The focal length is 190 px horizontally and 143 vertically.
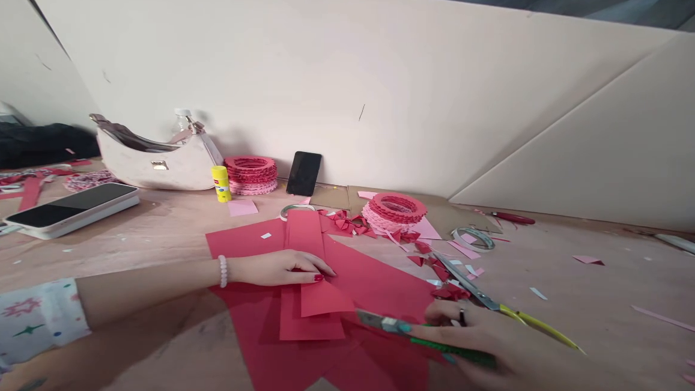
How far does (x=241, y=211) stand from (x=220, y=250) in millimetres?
133

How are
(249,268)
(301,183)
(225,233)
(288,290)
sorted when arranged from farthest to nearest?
(301,183), (225,233), (288,290), (249,268)

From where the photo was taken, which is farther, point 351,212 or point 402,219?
point 351,212

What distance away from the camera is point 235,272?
21.5 cm

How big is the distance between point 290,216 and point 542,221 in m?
0.815

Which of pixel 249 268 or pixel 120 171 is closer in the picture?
pixel 249 268

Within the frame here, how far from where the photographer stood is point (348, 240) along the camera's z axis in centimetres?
39.1

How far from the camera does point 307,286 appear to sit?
0.251 m

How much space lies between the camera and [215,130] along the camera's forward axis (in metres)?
0.461

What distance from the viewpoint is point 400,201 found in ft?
1.655

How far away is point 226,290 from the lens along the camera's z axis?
0.768ft

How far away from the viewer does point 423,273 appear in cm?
36.1

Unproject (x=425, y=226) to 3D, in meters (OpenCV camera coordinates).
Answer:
(0.189, 0.102, 0.504)

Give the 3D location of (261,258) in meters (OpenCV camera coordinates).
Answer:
(-0.115, 0.112, 0.235)

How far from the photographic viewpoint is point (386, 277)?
12.87 inches

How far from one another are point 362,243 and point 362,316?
0.181 metres

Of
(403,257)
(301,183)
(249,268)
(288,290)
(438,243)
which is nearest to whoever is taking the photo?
(249,268)

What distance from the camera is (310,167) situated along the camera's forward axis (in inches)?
20.41

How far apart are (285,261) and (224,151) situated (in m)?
0.483

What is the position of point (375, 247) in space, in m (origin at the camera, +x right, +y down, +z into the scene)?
(0.055, 0.140, 0.392)

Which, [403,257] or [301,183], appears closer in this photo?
[403,257]

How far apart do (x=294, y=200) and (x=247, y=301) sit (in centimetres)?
30.5

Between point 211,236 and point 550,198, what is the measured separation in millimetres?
1046
